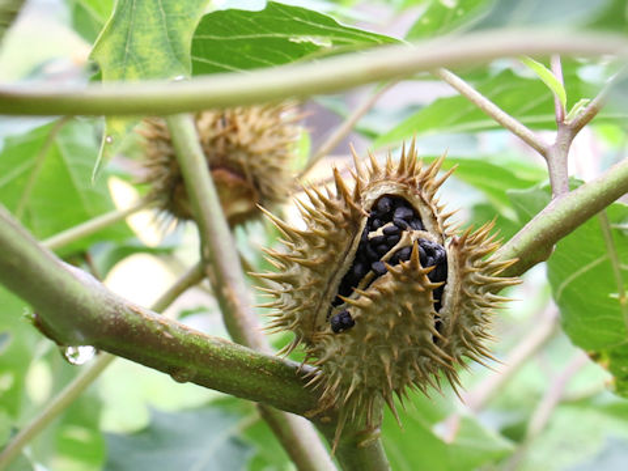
Of the green stem at (216, 236) and the dried brown capsule at (383, 285), which sits deeper in the scene?
Answer: green stem
How far from the camera would you say the cluster of black seeds at (381, 246) is in cm? Just the number.
Answer: 22.0
Taking the thin twig at (493, 110) as the closer one, how much farther is the green leaf at (503, 96) in cm? Just the number.
Answer: 7.2
Looking at this photo, is the spot at pixel (259, 194) or the blurred leaf at (547, 79) farther from where the picture was taken?
Answer: spot at pixel (259, 194)
If I drew a straight line from the dried brown capsule at (383, 285) to the blurred leaf at (547, 79), how long would it be in cm? Just the number.
Answer: 5.8
Give me the direct distance from the green stem at (216, 236) to the thin twig at (493, 110). Measure in cm. Just the number.
Answer: 7.0
